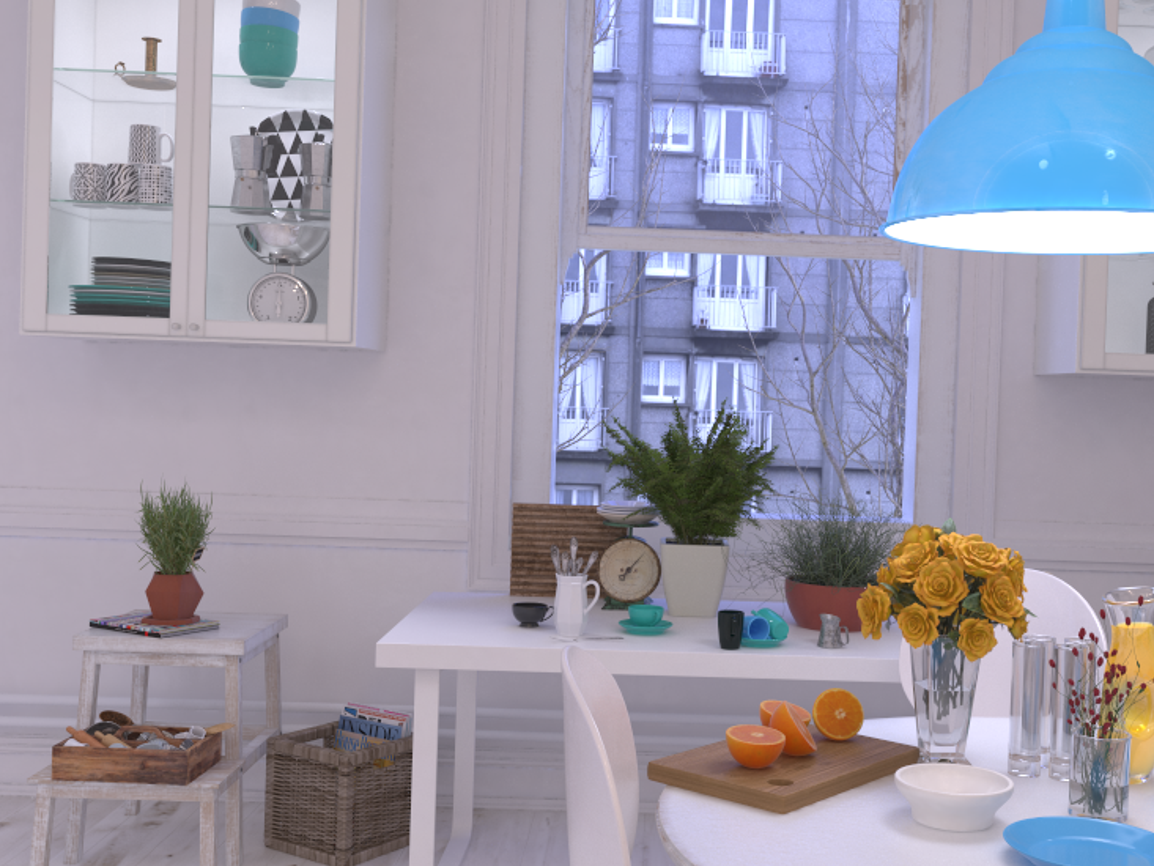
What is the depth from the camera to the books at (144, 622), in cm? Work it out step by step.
Edge pixels: (94, 618), (210, 629)
True size across the view ≈ 28.3 cm
Apparent size = √((210 − 94)² + (629 − 618)²) = 117 px
Focal length ≈ 1400 px
Depth = focal length × true size / apparent size = 1400 × 28.3 / 117 = 338.6 cm
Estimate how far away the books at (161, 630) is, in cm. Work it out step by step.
Edge pixels: (88, 625), (216, 629)
True size across the view ≈ 31.2 cm
Apparent size = √((216 − 88)² + (629 − 625)²) = 128 px
Depth = focal length × true size / apparent size = 1400 × 31.2 / 128 = 341.2 cm
